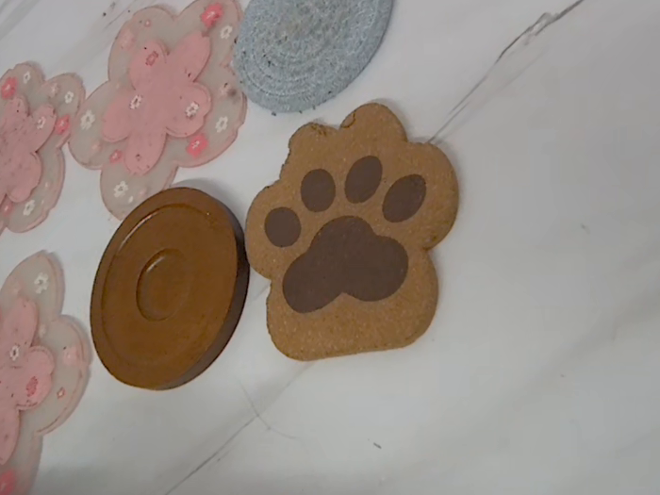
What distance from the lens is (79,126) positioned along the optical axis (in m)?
0.455

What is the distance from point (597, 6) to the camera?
28.9 cm

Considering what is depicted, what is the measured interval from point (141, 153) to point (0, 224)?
140 mm

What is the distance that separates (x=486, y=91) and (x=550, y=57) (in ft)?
0.105

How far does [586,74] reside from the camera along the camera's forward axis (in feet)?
0.931

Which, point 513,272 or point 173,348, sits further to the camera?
point 173,348

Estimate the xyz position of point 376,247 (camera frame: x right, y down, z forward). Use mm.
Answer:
(22, -1, 305)

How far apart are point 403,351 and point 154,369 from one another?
142mm

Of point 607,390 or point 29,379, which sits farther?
point 29,379

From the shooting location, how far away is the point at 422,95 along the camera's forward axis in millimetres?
323

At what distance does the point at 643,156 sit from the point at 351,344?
148 millimetres

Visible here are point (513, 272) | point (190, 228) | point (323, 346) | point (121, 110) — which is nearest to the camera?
point (513, 272)

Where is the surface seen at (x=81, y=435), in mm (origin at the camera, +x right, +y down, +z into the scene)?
(-145, 101, 374)

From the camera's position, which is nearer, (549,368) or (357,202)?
(549,368)

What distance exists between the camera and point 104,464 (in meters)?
0.359

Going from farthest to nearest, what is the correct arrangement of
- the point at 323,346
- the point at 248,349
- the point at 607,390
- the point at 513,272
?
the point at 248,349
the point at 323,346
the point at 513,272
the point at 607,390

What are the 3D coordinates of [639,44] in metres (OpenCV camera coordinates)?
(0.136, -0.084, 0.275)

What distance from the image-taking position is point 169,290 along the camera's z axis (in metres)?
0.361

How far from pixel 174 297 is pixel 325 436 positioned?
118 millimetres

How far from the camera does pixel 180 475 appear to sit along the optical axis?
33.2cm

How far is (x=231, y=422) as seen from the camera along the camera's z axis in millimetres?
326

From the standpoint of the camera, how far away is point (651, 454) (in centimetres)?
23.4
